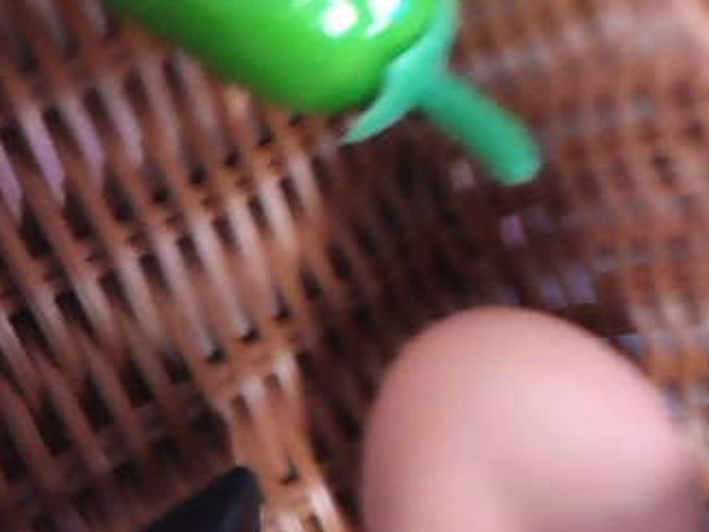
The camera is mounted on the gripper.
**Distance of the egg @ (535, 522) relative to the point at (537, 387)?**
I get 0.016m.

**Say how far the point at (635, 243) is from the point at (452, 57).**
About 0.036m.

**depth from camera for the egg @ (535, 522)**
0.115m from the camera.

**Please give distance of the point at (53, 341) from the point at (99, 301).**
They're about 0.007m apart.

